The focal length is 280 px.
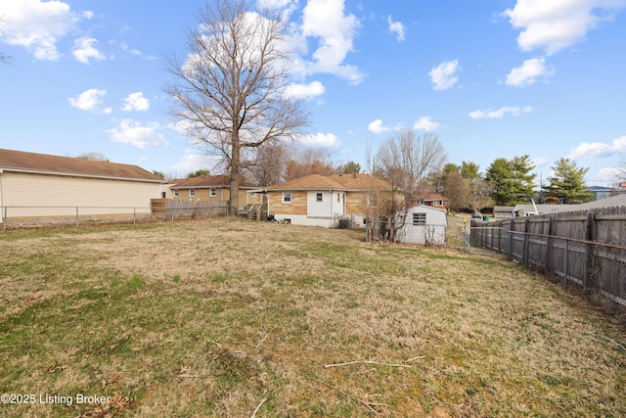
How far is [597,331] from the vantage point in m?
3.83

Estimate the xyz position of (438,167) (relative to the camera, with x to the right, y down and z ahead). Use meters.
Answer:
(8.92, -2.91, 19.98)

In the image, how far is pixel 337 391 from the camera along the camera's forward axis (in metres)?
2.56

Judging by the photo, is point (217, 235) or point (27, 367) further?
point (217, 235)

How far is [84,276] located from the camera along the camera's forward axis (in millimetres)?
5688

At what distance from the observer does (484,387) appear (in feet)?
8.63

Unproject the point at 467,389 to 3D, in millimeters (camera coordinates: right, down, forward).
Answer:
(1421, 1660, 2598)

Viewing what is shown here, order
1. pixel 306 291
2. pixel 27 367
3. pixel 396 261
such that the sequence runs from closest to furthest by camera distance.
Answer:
1. pixel 27 367
2. pixel 306 291
3. pixel 396 261

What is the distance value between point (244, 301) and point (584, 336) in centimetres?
482

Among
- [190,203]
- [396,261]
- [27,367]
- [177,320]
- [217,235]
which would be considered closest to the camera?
[27,367]

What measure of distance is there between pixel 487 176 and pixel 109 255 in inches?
2233

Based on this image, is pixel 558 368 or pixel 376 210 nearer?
pixel 558 368

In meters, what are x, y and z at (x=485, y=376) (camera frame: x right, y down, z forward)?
(1.71, 1.65, 2.79)

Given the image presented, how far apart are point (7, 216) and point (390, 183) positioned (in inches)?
776

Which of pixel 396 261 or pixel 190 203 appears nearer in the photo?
pixel 396 261

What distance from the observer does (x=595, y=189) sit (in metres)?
49.3

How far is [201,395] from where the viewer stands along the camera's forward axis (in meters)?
2.45

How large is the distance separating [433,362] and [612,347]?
92.4 inches

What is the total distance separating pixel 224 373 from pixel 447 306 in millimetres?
3699

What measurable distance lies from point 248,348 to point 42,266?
6.08m

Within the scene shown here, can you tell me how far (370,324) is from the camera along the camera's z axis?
394 cm

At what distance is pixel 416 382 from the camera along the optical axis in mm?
2686

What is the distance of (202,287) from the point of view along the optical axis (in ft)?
17.5
